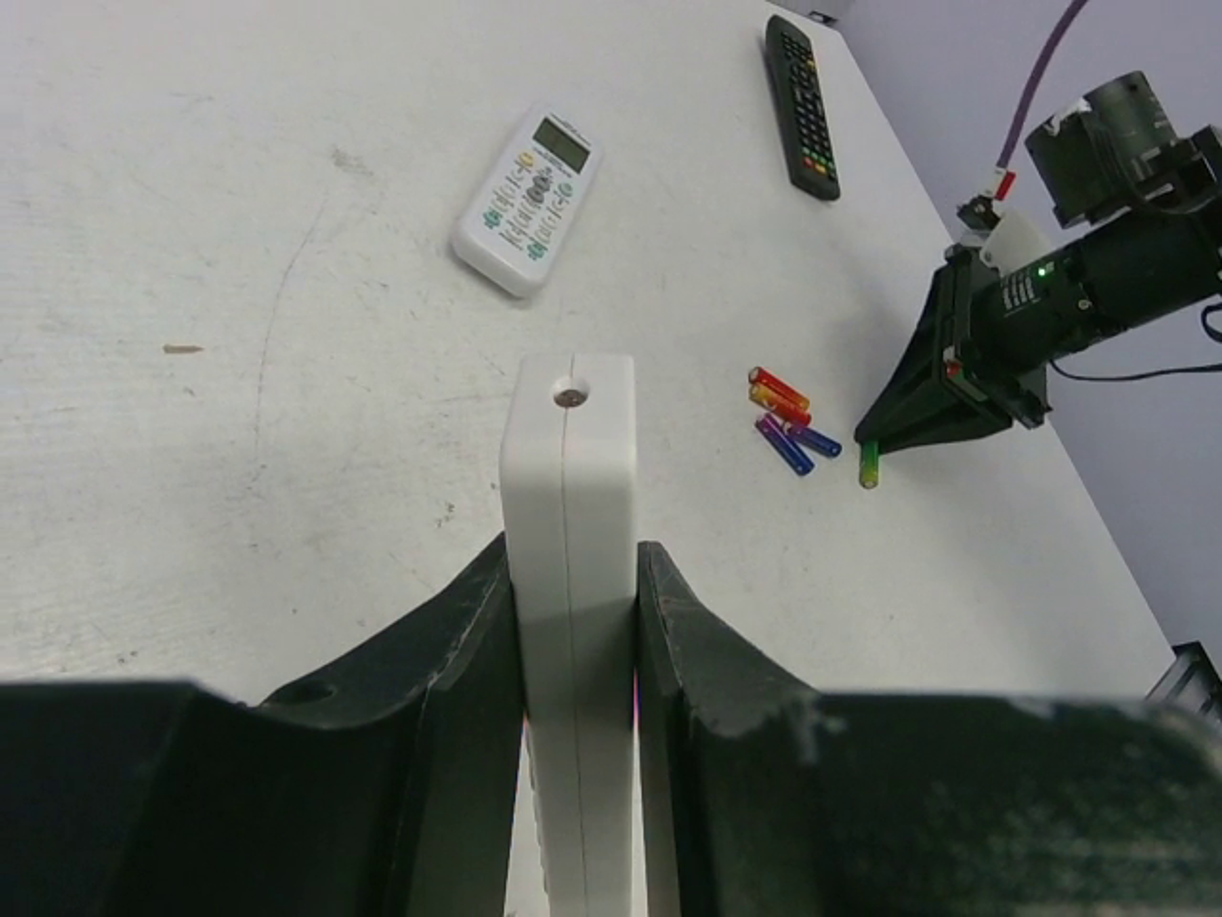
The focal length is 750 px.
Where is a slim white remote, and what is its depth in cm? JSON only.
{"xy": [516, 224], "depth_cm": 36.2}
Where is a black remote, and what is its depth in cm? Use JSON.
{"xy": [787, 48], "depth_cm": 64.1}
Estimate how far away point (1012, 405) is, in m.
0.43
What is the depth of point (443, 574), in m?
0.29
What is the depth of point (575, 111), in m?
0.46
